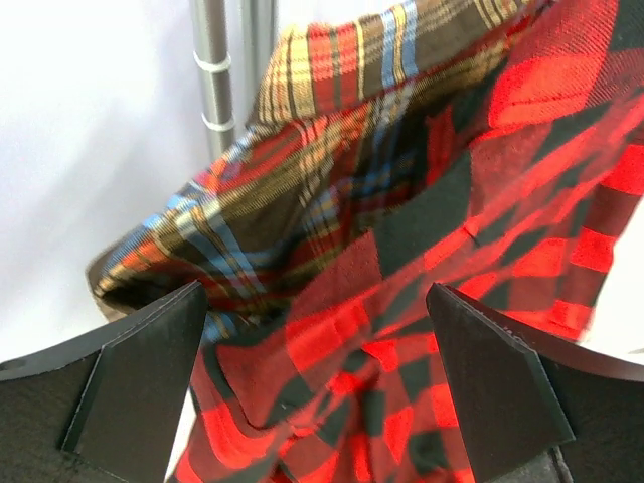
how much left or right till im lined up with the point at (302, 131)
8 mm to the left.

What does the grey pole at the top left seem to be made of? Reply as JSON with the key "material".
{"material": "metal"}

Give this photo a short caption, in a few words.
Plaid fabric between two black gripper fingers

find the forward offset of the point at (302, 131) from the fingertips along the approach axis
Roughly 74 mm.

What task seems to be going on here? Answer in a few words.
Handling cloth, perhaps clothing

